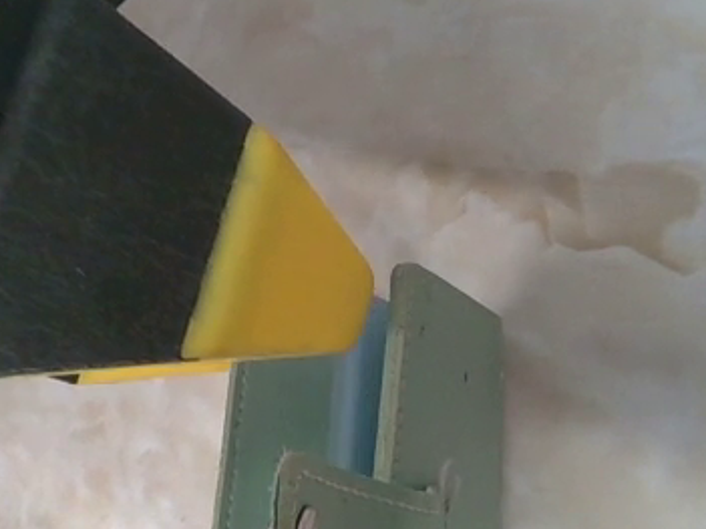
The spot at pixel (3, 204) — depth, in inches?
4.1 inches
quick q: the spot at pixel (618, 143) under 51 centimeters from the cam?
Yes
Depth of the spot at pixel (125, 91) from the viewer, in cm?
11.0 centimeters
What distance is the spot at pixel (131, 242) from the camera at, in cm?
10.8 centimeters
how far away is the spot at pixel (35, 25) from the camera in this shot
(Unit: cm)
11.2 centimeters
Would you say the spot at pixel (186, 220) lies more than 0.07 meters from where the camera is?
Yes
